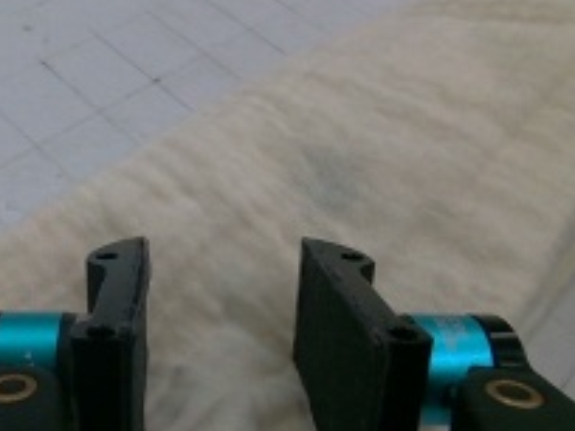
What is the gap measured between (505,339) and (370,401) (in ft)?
0.07

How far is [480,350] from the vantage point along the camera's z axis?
8.2cm

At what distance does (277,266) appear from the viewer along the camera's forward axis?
0.385 feet

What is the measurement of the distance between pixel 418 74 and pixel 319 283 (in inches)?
4.18

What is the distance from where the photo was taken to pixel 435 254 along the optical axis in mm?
131

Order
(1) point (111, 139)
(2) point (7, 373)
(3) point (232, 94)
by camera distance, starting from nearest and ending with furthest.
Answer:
(2) point (7, 373), (1) point (111, 139), (3) point (232, 94)

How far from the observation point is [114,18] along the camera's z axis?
0.18 m

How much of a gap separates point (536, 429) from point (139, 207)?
8.0 cm

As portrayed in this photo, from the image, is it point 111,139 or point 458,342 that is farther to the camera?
point 111,139

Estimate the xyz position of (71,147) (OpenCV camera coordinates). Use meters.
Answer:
(-0.052, -0.017, 0.143)

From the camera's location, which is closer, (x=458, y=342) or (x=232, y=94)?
(x=458, y=342)

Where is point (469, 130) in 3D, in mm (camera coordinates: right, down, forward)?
(44, -21, 166)

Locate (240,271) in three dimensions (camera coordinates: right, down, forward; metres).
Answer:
(-0.009, 0.010, 0.113)

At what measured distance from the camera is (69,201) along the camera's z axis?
0.13 metres

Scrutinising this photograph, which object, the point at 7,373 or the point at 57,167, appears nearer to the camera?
the point at 7,373

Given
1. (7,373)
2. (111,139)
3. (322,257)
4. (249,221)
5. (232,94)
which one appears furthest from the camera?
(232,94)

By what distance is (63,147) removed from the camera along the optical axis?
143mm

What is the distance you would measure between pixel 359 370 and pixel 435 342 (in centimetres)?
1.1

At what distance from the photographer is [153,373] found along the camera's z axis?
0.313 ft

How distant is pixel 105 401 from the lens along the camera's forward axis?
0.222 feet

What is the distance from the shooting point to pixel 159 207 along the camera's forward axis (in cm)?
12.1
